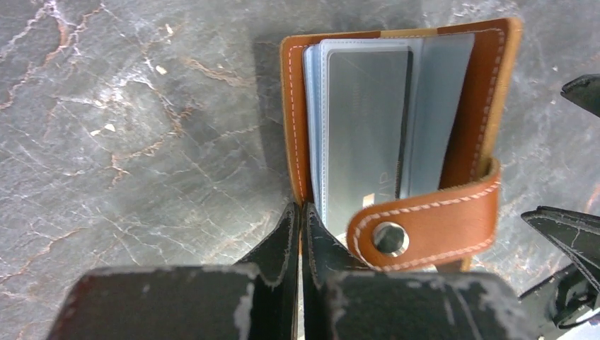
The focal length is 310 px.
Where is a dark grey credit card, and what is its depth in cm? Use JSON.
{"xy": [369, 74], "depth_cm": 13.6}
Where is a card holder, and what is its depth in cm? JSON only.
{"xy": [446, 217], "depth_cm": 8.6}
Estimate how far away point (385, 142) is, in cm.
15.1
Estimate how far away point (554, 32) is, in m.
0.18
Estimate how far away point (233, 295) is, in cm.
3.2
